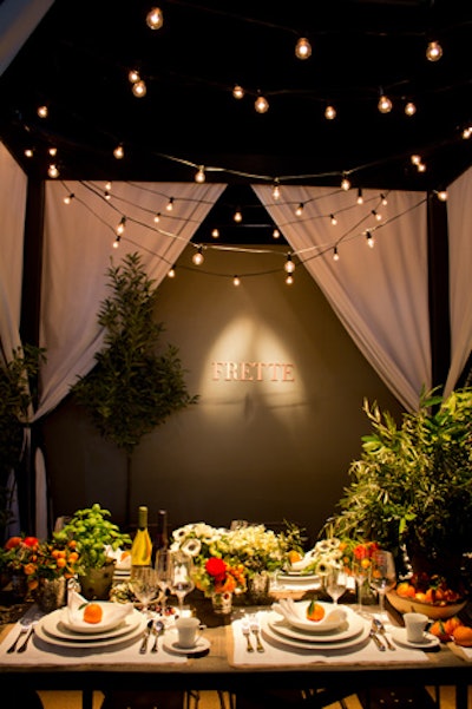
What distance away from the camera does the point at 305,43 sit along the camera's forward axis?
95.7 inches

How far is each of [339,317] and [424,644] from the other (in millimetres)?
2994

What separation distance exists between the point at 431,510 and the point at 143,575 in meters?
1.20

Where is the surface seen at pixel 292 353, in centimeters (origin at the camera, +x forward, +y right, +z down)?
(507, 45, -1)

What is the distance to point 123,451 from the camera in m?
4.81

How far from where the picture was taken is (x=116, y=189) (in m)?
4.82

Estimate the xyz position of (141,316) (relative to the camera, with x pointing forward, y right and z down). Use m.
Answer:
(4.53, -0.68, -0.27)

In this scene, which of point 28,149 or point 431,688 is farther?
point 28,149

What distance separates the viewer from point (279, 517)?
495 centimetres

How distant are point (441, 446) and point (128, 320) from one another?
98.5 inches

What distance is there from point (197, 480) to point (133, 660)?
2.84 metres

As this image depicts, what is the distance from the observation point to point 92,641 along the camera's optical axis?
2.18 metres

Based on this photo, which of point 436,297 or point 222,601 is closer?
point 222,601

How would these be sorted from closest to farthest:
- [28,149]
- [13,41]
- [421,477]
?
[13,41] < [421,477] < [28,149]

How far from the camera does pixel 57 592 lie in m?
2.47

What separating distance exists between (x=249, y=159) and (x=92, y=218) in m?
1.27

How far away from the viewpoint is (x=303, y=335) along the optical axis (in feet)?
16.7

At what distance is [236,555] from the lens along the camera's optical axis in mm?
2531

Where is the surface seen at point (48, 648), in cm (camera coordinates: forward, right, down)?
(214, -63, 99)

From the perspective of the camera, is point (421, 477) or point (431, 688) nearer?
point (421, 477)

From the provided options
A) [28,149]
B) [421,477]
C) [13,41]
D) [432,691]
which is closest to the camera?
[13,41]

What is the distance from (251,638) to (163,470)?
272 cm

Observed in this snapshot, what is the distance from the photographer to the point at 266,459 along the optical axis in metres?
4.99
